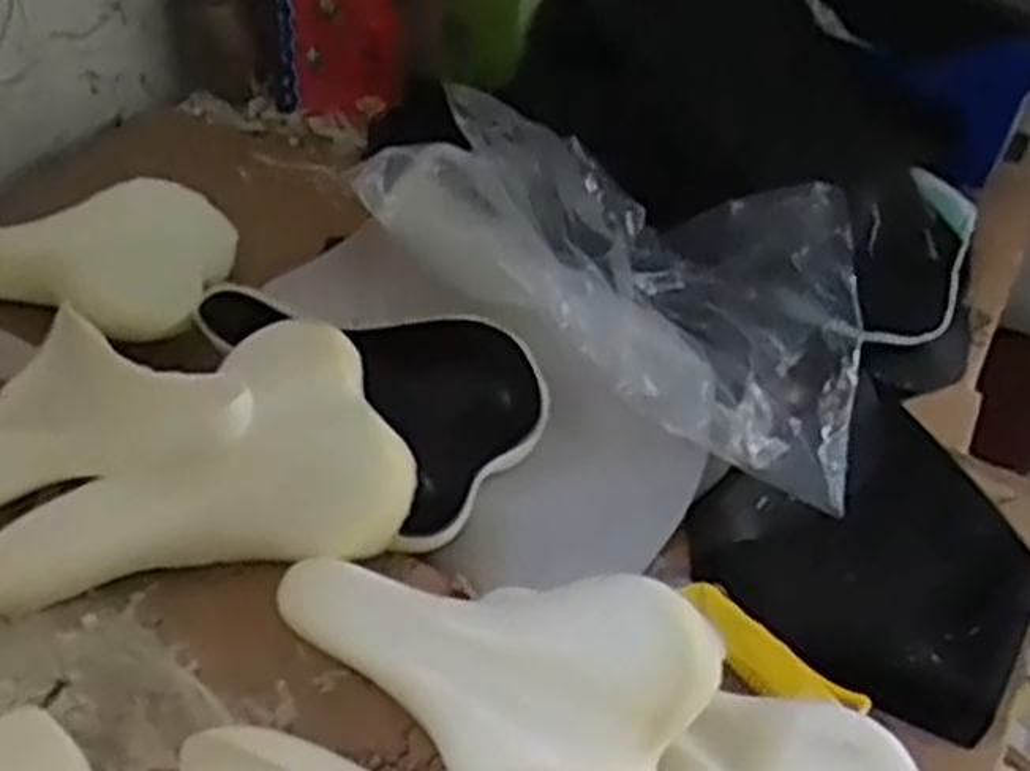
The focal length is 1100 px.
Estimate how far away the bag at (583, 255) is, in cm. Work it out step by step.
Edge pixels: (361, 166), (850, 428)
Physical span ≈ 42.0 cm
Apparent span = sqrt((850 - 361)^2 + (428 - 166)^2) = 555 px
Depth = focal length * physical span / apparent span = 1100 * 42.0 / 555 = 83.2 cm
